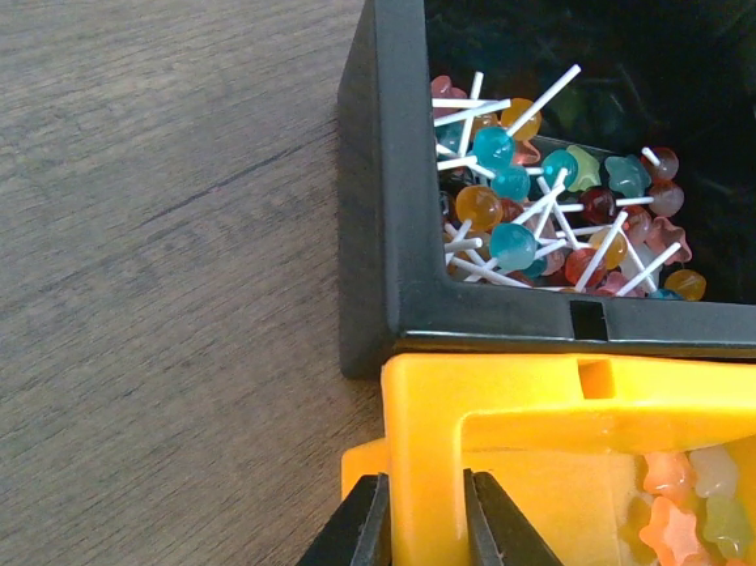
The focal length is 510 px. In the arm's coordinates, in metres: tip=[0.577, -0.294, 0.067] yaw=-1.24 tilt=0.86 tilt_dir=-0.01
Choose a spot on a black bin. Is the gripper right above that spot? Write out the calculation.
Black bin: pixel (682, 73)
Going straight down, the gripper lands at: (427, 503)
Error right in the picture ≈ 0.096 m
Error up in the picture ≈ 0.140 m
Picture right, in the arm's axes = (cos(yaw), sin(yaw)) = (cos(-1.24), sin(-1.24)) = (0.325, -0.946)
Picture up, in the arm's axes = (-sin(yaw), cos(yaw)) = (0.946, 0.325)
Move = error right × picture right + error up × picture up = 0.096 × (0.325, -0.946) + 0.140 × (0.946, 0.325) = (0.164, -0.045) m
Target = tip + move = (0.577, -0.294) + (0.164, -0.045) = (0.741, -0.339) m
Length of the move = √(0.164² + (-0.045)²) = 0.170 m
Lined up (within 0.02 m)? 0.170 ≥ 0.02, so no
